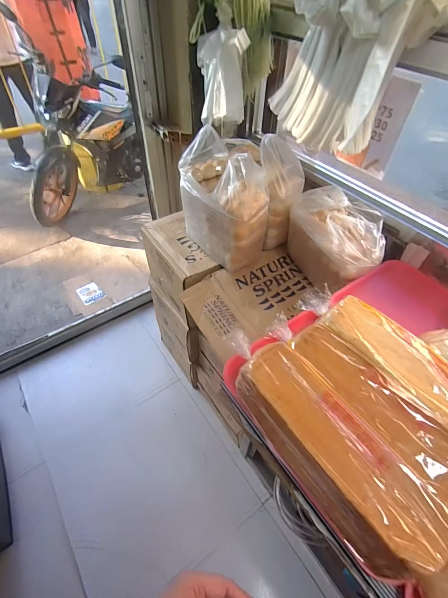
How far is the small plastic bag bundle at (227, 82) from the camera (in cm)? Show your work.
Opposite edges: (223, 27), (215, 126)
Physical size ~ 27.6 cm
Size in pixels = sqrt((223 - 215)**2 + (126 - 27)**2) = 99 px
Focal length ~ 310 px
Depth = focal length * physical size / size in pixels = 310 * 27.6 / 99 = 86.4 cm
